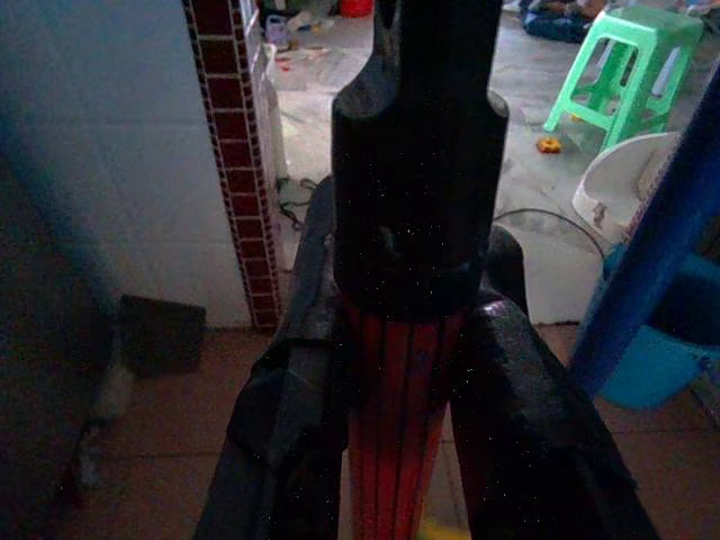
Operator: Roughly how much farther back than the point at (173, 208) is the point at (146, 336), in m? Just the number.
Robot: 0.132
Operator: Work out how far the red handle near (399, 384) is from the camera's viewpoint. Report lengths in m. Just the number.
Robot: 0.077
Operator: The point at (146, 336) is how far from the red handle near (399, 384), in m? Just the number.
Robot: 0.969
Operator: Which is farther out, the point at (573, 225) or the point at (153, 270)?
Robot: point at (573, 225)
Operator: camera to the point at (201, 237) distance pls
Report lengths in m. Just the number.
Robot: 0.841
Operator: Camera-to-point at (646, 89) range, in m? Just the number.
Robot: 1.505
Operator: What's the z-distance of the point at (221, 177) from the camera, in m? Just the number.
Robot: 0.741
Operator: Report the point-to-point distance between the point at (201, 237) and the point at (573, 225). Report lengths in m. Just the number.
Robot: 1.043
